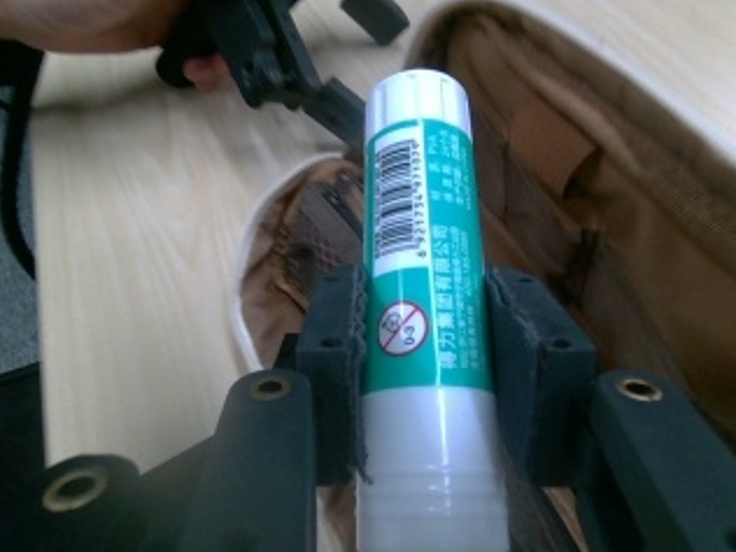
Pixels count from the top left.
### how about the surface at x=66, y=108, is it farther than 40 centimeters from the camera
No

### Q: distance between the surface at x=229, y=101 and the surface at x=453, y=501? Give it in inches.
About 11.2 inches

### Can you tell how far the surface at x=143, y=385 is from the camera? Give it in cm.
About 21.1 centimeters

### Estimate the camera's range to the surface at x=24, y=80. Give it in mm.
About 303 millimeters

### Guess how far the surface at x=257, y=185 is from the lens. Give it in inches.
About 10.5 inches

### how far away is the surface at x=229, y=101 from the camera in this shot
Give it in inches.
About 12.1 inches

